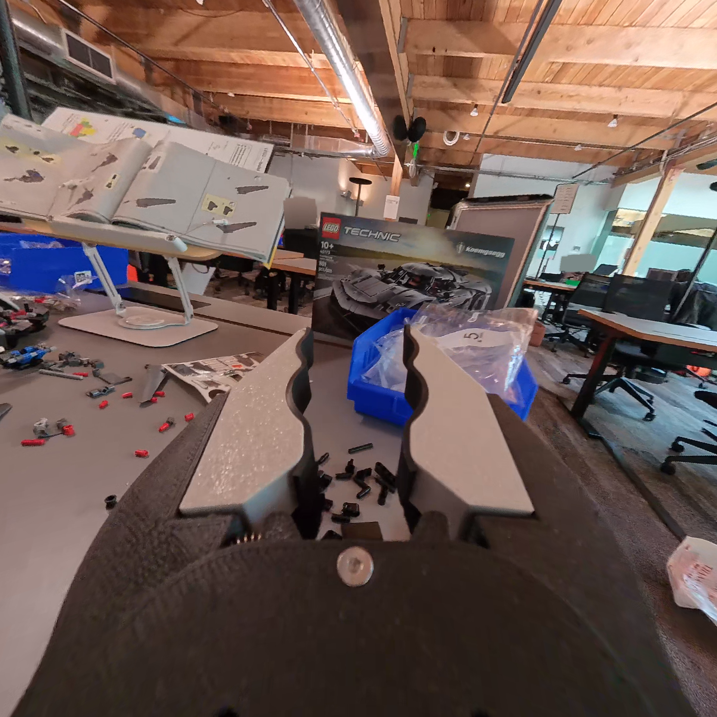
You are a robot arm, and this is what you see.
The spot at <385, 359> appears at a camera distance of 16.4 in.
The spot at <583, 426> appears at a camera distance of 79.7 in.
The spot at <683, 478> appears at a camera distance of 65.6 in.
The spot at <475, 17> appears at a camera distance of 133.5 in.
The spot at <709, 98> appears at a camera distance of 158.8 in.
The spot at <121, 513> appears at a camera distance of 2.4 in.
